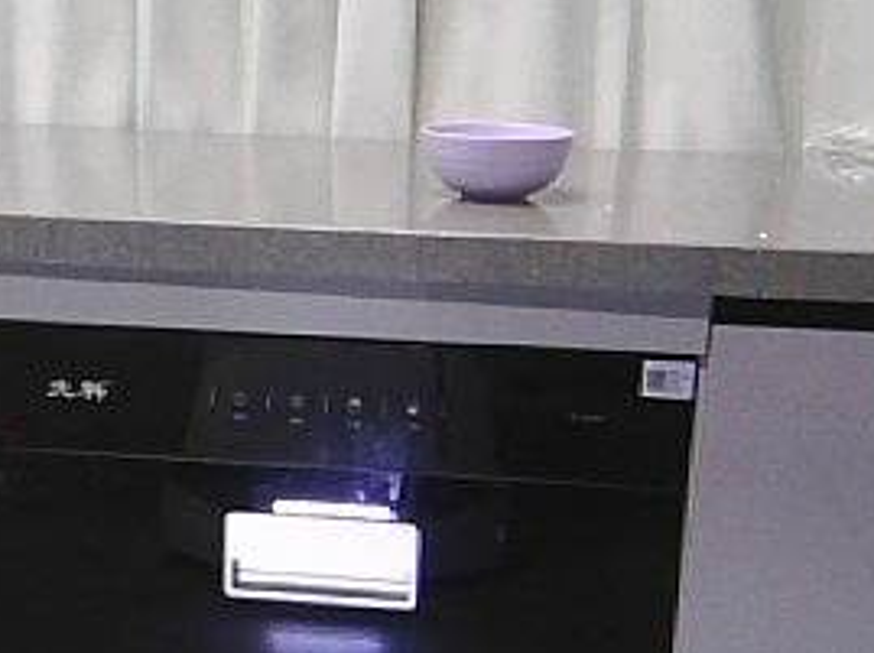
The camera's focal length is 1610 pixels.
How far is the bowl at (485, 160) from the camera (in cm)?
135.6
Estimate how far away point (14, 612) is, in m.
1.373
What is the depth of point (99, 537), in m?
1.342
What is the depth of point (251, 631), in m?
1.352
